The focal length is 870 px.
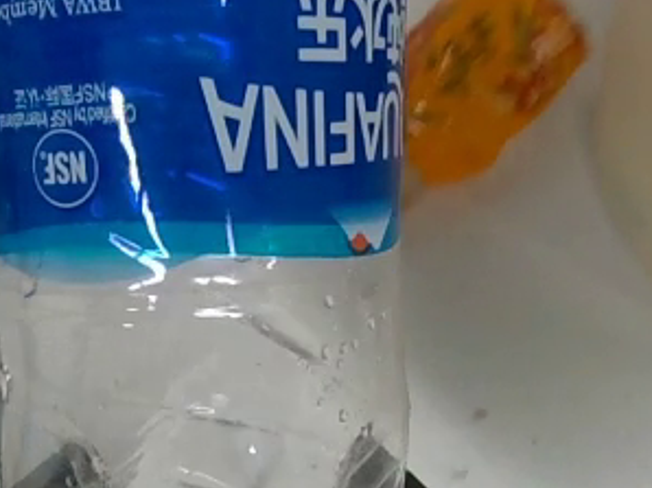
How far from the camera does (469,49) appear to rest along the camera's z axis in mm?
362

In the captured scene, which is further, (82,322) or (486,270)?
(486,270)

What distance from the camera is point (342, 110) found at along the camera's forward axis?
9.5 cm

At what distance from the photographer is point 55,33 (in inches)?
3.42

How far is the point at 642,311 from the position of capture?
14.71 inches

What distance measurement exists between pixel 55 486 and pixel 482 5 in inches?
12.26

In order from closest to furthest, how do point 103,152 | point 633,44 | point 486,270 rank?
1. point 103,152
2. point 633,44
3. point 486,270

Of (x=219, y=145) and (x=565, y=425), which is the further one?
(x=565, y=425)

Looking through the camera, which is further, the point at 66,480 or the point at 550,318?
the point at 550,318

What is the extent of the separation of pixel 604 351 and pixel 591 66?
0.430ft

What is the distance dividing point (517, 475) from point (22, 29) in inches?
12.44

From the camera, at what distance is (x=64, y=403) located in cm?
9.3

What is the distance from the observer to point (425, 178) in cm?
38.2

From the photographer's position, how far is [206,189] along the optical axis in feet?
0.29

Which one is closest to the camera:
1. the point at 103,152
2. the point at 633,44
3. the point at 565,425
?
the point at 103,152

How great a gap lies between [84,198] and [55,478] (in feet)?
0.10

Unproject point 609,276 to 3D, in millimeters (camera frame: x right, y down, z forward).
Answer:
(120, 15, 381)

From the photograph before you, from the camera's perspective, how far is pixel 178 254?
90 millimetres

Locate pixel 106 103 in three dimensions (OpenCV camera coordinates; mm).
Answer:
(-22, -14, 87)

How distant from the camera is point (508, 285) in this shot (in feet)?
1.27

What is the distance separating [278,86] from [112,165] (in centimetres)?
1.9

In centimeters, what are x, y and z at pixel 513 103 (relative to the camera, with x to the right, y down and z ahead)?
(7.6, -5.6, 37.0)

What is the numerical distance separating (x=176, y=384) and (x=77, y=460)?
15 mm
